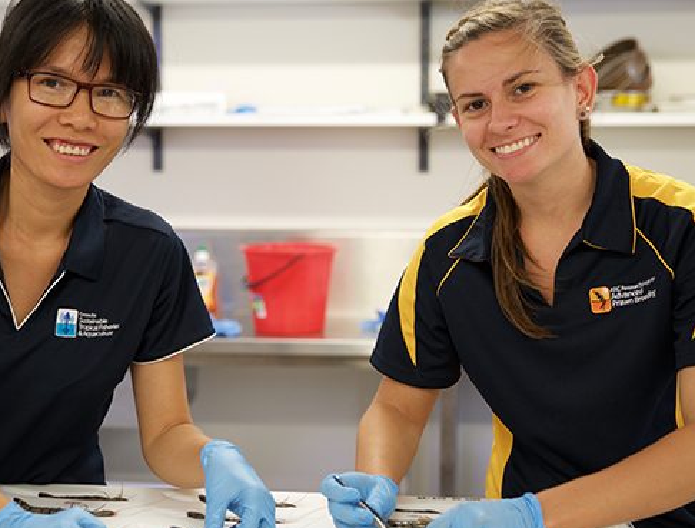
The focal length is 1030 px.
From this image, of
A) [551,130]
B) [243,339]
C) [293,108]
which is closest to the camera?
[551,130]

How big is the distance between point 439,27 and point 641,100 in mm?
689

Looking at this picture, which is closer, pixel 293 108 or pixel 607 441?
pixel 607 441

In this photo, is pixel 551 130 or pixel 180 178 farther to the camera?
pixel 180 178

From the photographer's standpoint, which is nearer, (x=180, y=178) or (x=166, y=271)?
(x=166, y=271)

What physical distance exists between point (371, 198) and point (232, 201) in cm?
47

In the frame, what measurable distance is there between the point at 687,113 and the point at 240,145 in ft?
4.63

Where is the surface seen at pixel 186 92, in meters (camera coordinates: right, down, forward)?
(-0.53, -0.57, 3.42)

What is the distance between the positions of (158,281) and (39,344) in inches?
8.3

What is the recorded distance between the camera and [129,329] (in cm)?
159

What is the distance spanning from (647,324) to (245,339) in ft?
5.02

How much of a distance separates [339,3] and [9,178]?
6.48 ft

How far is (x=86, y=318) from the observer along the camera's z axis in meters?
1.57

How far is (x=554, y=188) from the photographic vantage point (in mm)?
1565

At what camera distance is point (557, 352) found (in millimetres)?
1535

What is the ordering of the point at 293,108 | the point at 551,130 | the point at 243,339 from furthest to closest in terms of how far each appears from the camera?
1. the point at 293,108
2. the point at 243,339
3. the point at 551,130

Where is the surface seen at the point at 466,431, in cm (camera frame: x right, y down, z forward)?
(40, 56, 350)

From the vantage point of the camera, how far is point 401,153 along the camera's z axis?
343 centimetres

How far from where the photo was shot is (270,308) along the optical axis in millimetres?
2995

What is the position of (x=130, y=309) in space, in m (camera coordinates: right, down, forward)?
(-0.34, 0.07, 1.60)

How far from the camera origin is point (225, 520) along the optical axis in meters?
1.35

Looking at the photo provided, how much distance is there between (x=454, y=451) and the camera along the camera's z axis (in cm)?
303

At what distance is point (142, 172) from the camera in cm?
349
